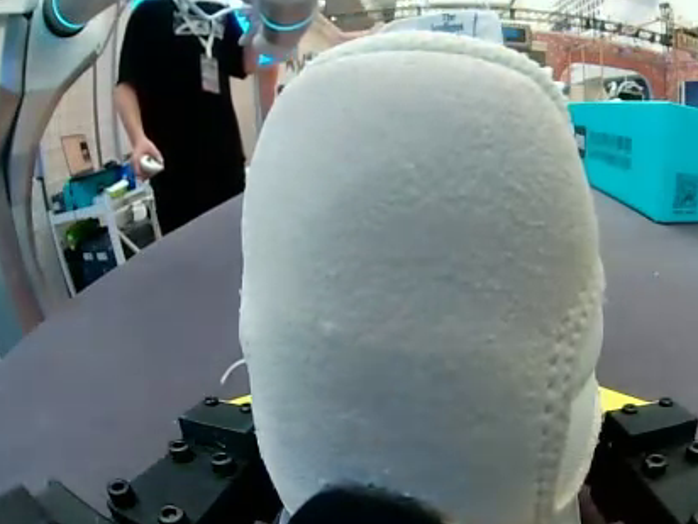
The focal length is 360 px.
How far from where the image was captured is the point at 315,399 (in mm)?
51

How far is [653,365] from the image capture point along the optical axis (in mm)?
121

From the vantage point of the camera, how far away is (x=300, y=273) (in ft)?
0.17

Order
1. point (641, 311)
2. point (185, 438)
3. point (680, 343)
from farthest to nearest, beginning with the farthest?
point (641, 311), point (680, 343), point (185, 438)

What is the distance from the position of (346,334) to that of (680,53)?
7.38 metres

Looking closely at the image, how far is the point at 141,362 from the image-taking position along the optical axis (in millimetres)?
197

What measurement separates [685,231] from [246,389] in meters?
0.42

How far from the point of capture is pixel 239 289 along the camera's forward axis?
28.0 centimetres

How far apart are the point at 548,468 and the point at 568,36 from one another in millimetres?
7194

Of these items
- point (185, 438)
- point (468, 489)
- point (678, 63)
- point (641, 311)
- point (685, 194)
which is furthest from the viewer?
point (678, 63)

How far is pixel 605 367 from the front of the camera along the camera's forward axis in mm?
132

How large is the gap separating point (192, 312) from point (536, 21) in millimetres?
7291

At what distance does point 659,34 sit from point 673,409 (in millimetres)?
7371

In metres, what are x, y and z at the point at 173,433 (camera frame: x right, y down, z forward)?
(-0.088, 0.078, 0.140)

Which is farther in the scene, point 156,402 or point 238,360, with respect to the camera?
point 238,360

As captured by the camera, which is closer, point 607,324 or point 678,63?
point 607,324

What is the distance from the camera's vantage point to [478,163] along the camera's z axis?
44 mm

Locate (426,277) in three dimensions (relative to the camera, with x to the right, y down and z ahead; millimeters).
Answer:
(10, 2, 46)

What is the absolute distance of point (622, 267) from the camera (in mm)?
215

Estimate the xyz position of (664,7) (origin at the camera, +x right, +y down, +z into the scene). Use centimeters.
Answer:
(509.1, -461.1, 312.0)

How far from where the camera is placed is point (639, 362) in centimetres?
12.7

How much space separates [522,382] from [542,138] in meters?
0.04
